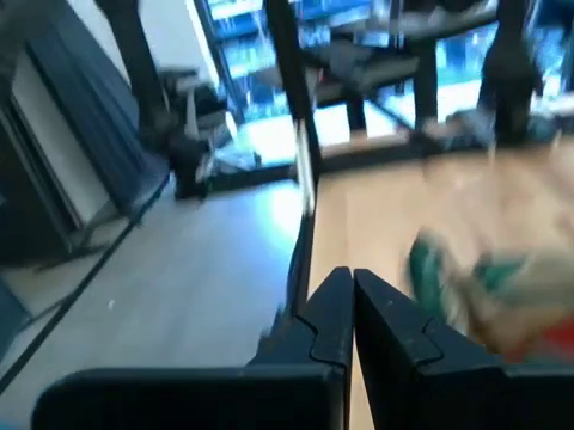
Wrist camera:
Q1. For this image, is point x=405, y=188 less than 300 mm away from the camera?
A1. No.

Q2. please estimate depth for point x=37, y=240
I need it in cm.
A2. Maybe 272.1 cm.

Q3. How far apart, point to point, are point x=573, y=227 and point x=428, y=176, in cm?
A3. Approximately 23.8 cm.

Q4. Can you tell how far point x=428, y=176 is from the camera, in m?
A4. Its depth is about 0.638 m.

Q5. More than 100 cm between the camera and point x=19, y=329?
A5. Yes.

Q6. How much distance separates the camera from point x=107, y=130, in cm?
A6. It's 294.2 cm away.

